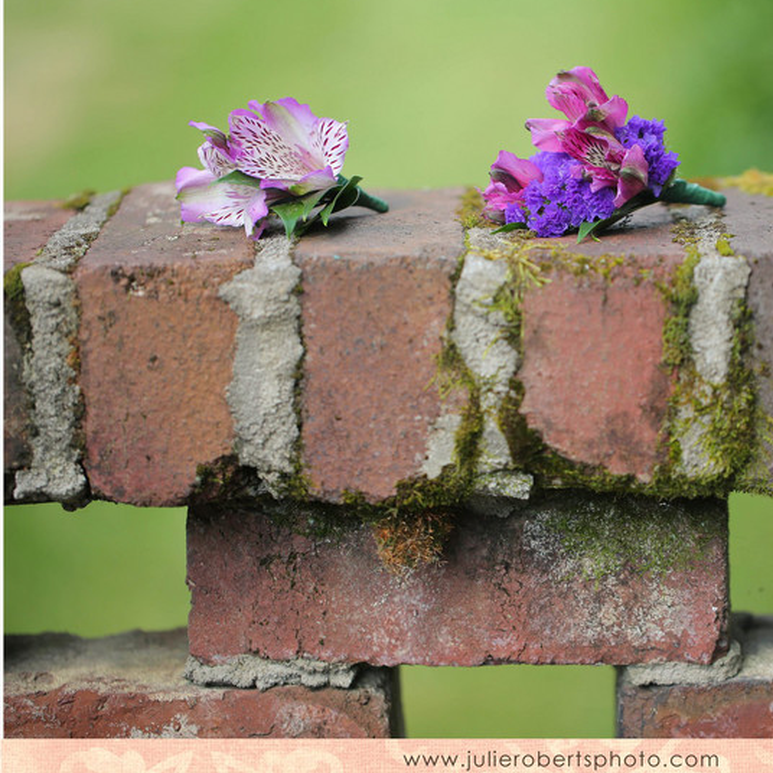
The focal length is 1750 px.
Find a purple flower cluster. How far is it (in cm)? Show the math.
Position in the image: (580, 162)
Edges: (488, 215), (658, 120)
Span in the image = sqrt((658 - 488)^2 + (215 - 120)^2) = 195 px
Physical span: about 7.3 cm
Depth = focal length * physical span / span in the image = 1750 * 7.3 / 195 = 65.5 cm
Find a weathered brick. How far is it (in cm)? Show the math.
Position in the image: (473, 589)
Edges: (192, 597), (724, 580)
Span in the image = sqrt((724 - 192)^2 + (597 - 580)^2) = 532 px
Physical span: about 20.2 cm
Depth = focal length * physical span / span in the image = 1750 * 20.2 / 532 = 66.4 cm
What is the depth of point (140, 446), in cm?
61.6
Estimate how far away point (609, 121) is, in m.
0.653
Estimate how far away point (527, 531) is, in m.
0.660
